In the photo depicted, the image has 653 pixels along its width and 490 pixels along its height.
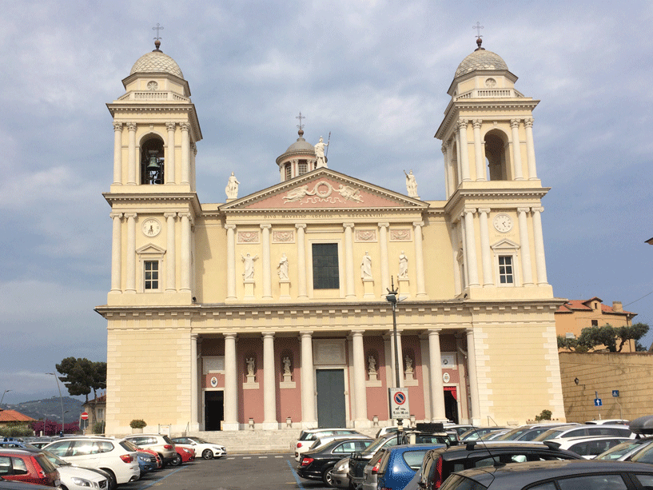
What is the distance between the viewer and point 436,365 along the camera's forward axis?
4168 cm

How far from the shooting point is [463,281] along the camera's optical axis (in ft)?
144

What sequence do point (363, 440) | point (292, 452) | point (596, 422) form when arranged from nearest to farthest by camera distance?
point (363, 440) → point (596, 422) → point (292, 452)

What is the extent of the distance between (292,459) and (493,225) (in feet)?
62.5

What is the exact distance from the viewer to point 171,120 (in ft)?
141

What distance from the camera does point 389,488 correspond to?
12722 mm

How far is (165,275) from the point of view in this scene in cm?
4093

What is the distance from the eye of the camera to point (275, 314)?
4157 cm

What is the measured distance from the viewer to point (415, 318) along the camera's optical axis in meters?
42.1

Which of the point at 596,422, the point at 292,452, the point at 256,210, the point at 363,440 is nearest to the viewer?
the point at 363,440

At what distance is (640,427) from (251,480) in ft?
39.7

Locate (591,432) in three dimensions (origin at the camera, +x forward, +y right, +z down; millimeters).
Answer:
(19567, 7030, 4984)

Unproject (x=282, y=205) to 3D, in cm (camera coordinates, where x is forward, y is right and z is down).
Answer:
(4430, -269, -244)

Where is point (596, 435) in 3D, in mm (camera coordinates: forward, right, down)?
(19429, 7105, 5011)

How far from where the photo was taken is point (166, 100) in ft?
141

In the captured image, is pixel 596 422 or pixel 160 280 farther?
pixel 160 280

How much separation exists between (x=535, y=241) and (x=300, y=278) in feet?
45.6

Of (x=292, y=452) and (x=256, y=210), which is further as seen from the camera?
(x=256, y=210)

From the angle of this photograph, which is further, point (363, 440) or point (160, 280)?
point (160, 280)

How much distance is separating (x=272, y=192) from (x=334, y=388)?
12.4m

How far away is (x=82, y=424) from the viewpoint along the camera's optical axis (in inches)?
2283

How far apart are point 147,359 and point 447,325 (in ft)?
56.0

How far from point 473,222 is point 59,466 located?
30.4m
